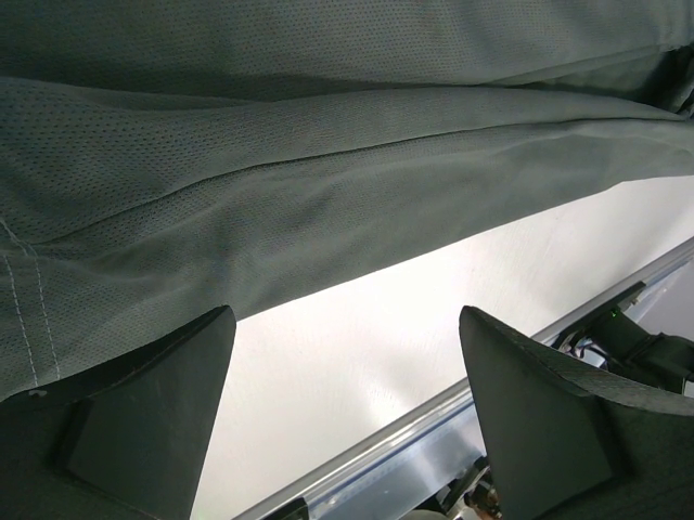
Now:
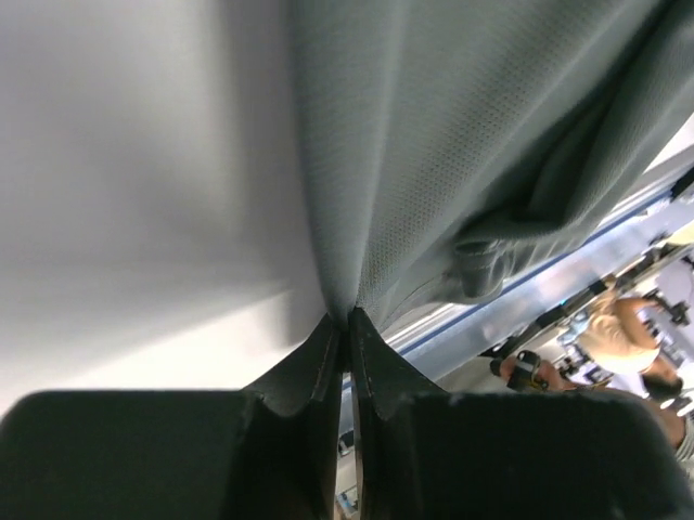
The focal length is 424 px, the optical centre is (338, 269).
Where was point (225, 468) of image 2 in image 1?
on the gripper
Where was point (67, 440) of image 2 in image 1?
on the gripper
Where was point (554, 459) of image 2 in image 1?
on the gripper
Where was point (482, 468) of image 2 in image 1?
on the gripper
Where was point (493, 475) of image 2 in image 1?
on the gripper
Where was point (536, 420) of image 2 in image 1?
on the gripper
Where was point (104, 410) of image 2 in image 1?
on the gripper
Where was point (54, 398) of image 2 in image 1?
on the gripper
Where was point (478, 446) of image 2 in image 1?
on the gripper
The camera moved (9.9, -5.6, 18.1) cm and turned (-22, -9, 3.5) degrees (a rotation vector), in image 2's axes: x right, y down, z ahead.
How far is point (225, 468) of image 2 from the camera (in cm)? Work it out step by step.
Match in image 1: it moves with the camera, so can't triangulate
Depth by eye ≈ 2.9 cm
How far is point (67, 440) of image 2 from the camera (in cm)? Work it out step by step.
Match in image 1: it moves with the camera, so can't triangulate
Depth by eye ≈ 3.1 cm
